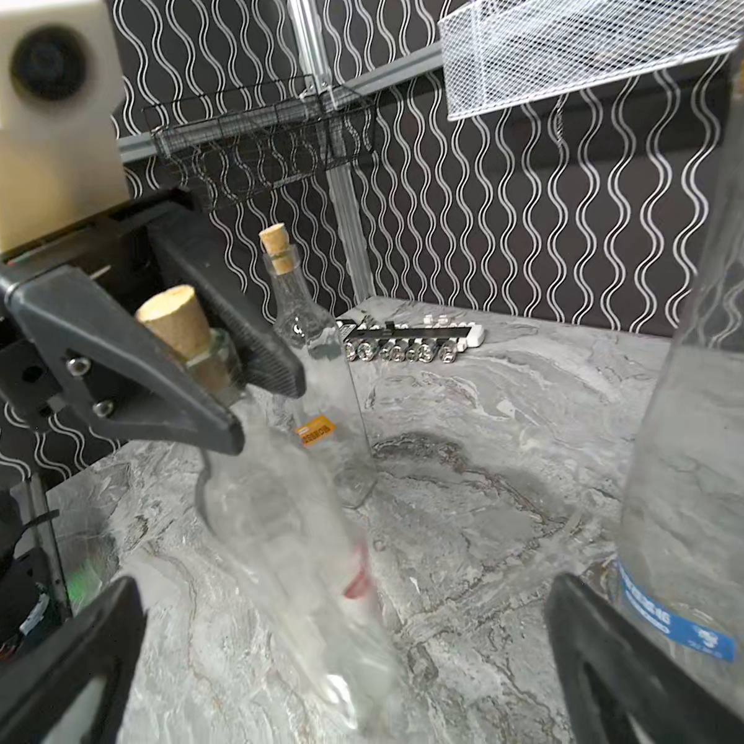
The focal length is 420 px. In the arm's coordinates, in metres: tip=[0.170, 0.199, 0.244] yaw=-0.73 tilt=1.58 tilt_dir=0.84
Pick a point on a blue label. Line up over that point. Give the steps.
Blue label: pixel (683, 631)
Spot straight below the gripper: below the picture
Error right in the picture ≈ 0.135 m
Error up in the picture ≈ 0.071 m
Picture right, in the arm's axes = (cos(yaw), sin(yaw)) = (cos(-0.73), sin(-0.73)) = (0.745, -0.667)
Picture up, in the arm's axes = (-sin(yaw), cos(yaw)) = (0.667, 0.745)
Move = error right * picture right + error up * picture up = 0.135 * (0.745, -0.667) + 0.071 * (0.667, 0.745) = (0.148, -0.037) m
Goal = tip + move = (0.170, 0.199) + (0.148, -0.037) = (0.318, 0.162) m
Length of the move = sqrt(0.148^2 + (-0.037)^2) = 0.153 m
Already lined up (within 0.02 m)? 0.153 >= 0.02, so no
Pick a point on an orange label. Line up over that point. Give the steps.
Orange label: pixel (319, 427)
Spot straight below the gripper: below the picture
Error right in the picture ≈ -0.063 m
Error up in the picture ≈ 0.267 m
Picture right, in the arm's axes = (cos(yaw), sin(yaw)) = (cos(-0.73), sin(-0.73)) = (0.745, -0.667)
Picture up, in the arm's axes = (-sin(yaw), cos(yaw)) = (0.667, 0.745)
Move = error right * picture right + error up * picture up = -0.063 * (0.745, -0.667) + 0.267 * (0.667, 0.745) = (0.131, 0.241) m
Goal = tip + move = (0.170, 0.199) + (0.131, 0.241) = (0.301, 0.440) m
Length of the move = sqrt(0.131^2 + 0.241^2) = 0.274 m
Already lined up (within 0.02 m)? 0.274 >= 0.02, so no
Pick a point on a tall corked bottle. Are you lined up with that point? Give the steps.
Tall corked bottle: pixel (724, 494)
Spot straight below the gripper: below the picture
Error right in the picture ≈ 0.144 m
Error up in the picture ≈ 0.073 m
Picture right, in the arm's axes = (cos(yaw), sin(yaw)) = (cos(-0.73), sin(-0.73)) = (0.745, -0.667)
Picture up, in the arm's axes = (-sin(yaw), cos(yaw)) = (0.667, 0.745)
Move = error right * picture right + error up * picture up = 0.144 * (0.745, -0.667) + 0.073 * (0.667, 0.745) = (0.156, -0.042) m
Goal = tip + move = (0.170, 0.199) + (0.156, -0.042) = (0.326, 0.157) m
Length of the move = sqrt(0.156^2 + (-0.042)^2) = 0.162 m
Lined up (within 0.02 m)? 0.162 >= 0.02, so no
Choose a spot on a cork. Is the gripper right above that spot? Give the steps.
Cork: pixel (274, 236)
Spot straight below the gripper: below the picture
Error right in the picture ≈ -0.057 m
Error up in the picture ≈ 0.284 m
Picture right, in the arm's axes = (cos(yaw), sin(yaw)) = (cos(-0.73), sin(-0.73)) = (0.745, -0.667)
Picture up, in the arm's axes = (-sin(yaw), cos(yaw)) = (0.667, 0.745)
Move = error right * picture right + error up * picture up = -0.057 * (0.745, -0.667) + 0.284 * (0.667, 0.745) = (0.147, 0.250) m
Goal = tip + move = (0.170, 0.199) + (0.147, 0.250) = (0.317, 0.449) m
Length of the move = sqrt(0.147^2 + 0.250^2) = 0.290 m
Lined up (within 0.02 m)? 0.290 >= 0.02, so no
